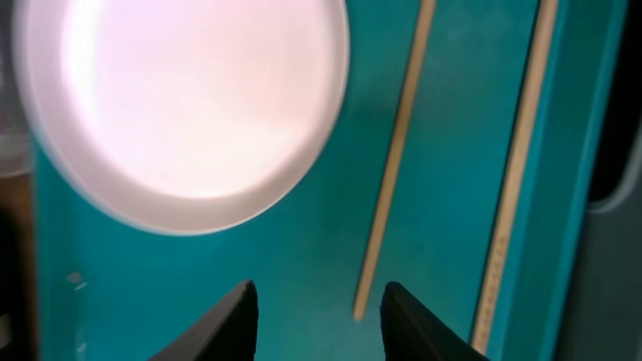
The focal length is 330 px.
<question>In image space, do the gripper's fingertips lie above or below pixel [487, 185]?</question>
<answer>below</answer>
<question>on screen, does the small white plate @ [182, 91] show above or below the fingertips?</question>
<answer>above</answer>
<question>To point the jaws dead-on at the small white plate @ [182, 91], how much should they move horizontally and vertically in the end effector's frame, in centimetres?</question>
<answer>7.9 cm left and 3.9 cm up</answer>
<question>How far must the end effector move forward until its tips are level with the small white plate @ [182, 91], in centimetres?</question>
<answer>approx. 11.7 cm</answer>
